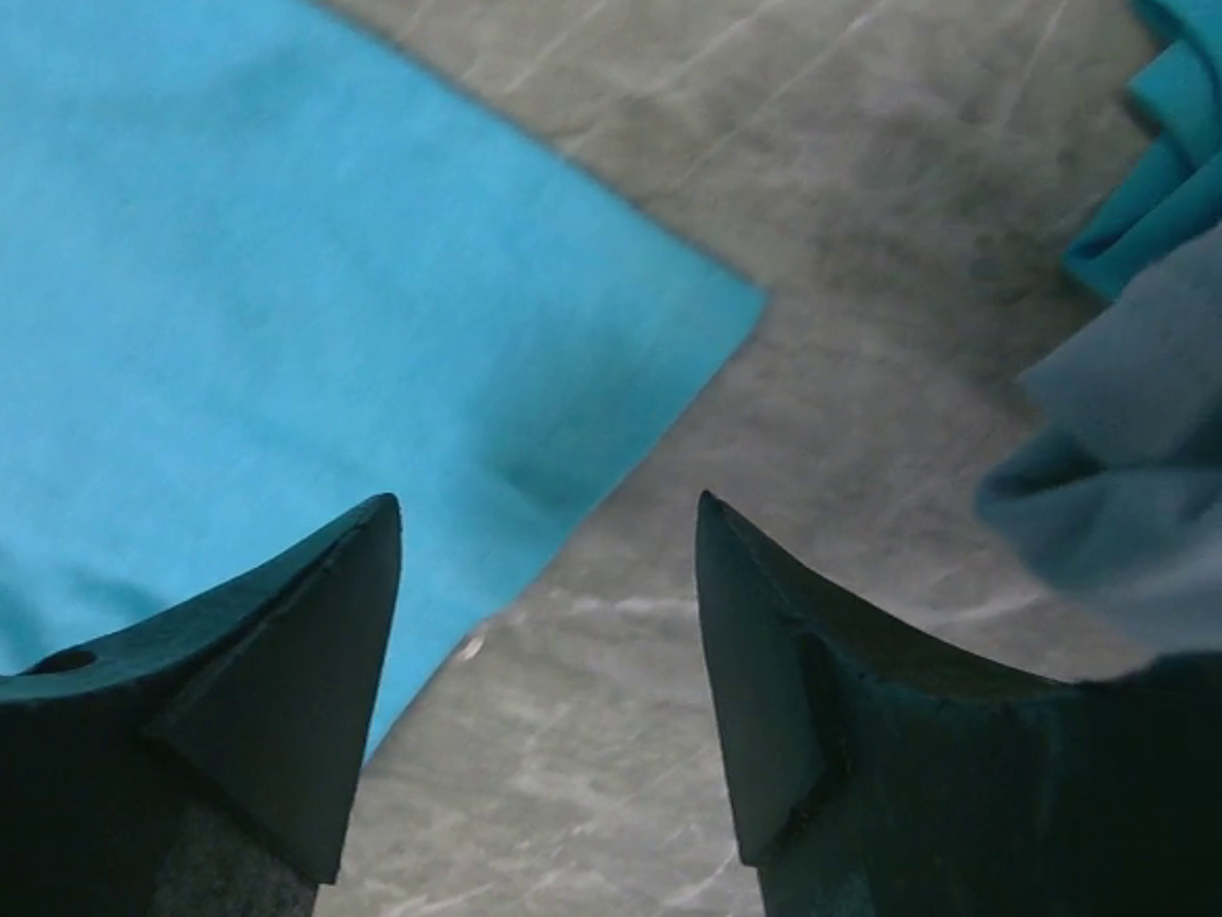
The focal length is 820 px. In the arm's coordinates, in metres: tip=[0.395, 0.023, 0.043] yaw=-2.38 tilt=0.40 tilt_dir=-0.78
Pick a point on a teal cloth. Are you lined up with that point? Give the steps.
Teal cloth: pixel (235, 281)
Where the gripper would land: (551, 439)
Offset right in the image ~ -0.060 m
Offset up in the image ~ 0.035 m
Image right, in the arm's axes = (cos(yaw), sin(yaw)) = (cos(-2.38), sin(-2.38)) = (-0.724, -0.690)
Image up, in the arm's axes = (-sin(yaw), cos(yaw)) = (0.690, -0.724)
Move = offset right * image right + offset up * image up = -0.060 * (-0.724, -0.690) + 0.035 * (0.690, -0.724) = (0.068, 0.016) m
Target = tip + move = (0.395, 0.023) + (0.068, 0.016) = (0.463, 0.039) m
Distance to move = sqrt(0.068**2 + 0.016**2) = 0.070 m
Lined up (within 0.02 m)? 0.070 >= 0.02, so no
